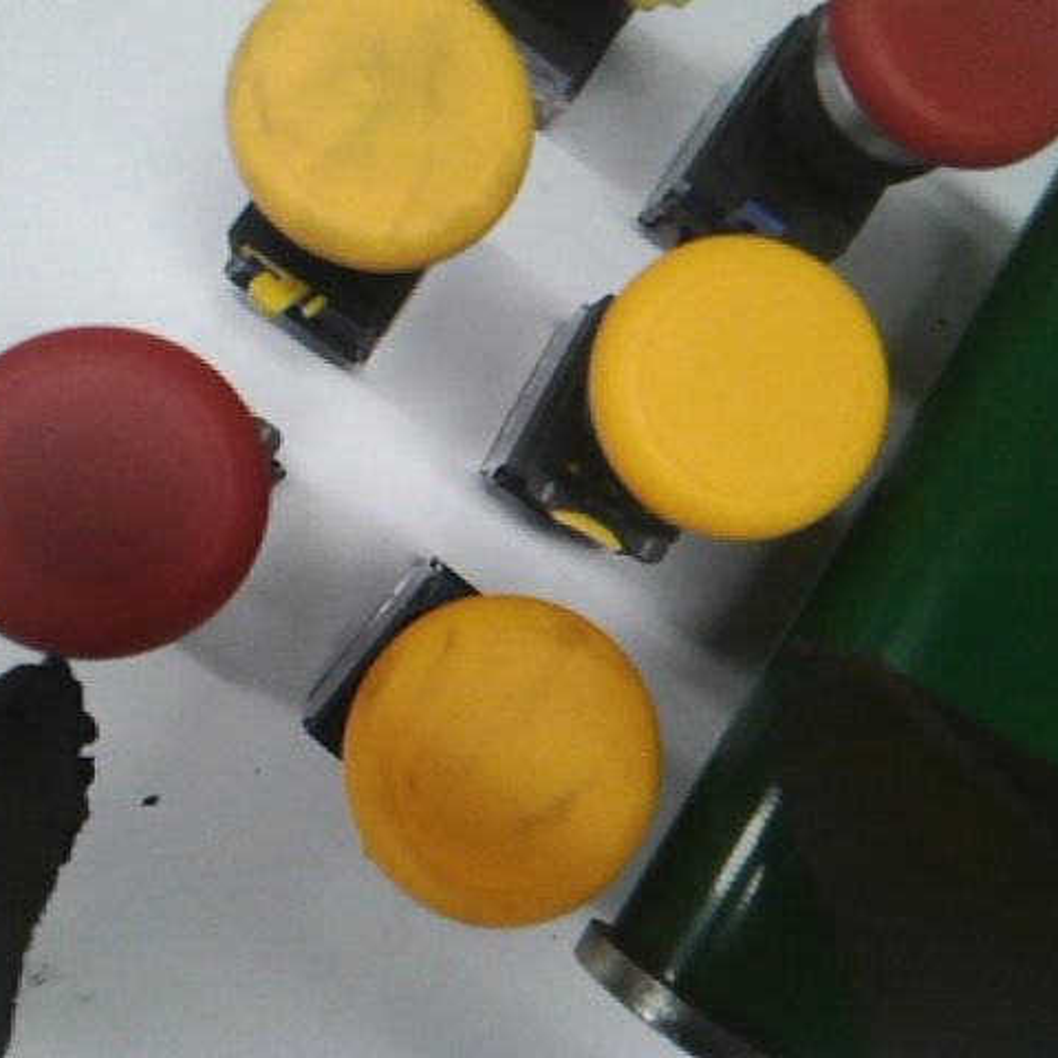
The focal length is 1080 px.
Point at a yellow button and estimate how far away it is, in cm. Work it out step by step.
Position in the image: (501, 750)
Edge pixels: (502, 596), (502, 924)
Size in pixels = 924 - 596 = 328 px
True size ≈ 3.8 cm
Depth = focal length * true size / size in pixels = 1080 * 3.8 / 328 = 12.5 cm
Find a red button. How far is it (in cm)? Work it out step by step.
Position in the image: (93, 494)
Edge pixels: (96, 329), (96, 655)
Size in pixels = 655 - 329 = 326 px
True size ≈ 3.7 cm
Depth = focal length * true size / size in pixels = 1080 * 3.7 / 326 = 12.3 cm
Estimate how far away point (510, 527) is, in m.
0.206
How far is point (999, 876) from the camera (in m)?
0.077
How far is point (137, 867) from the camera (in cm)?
19.2
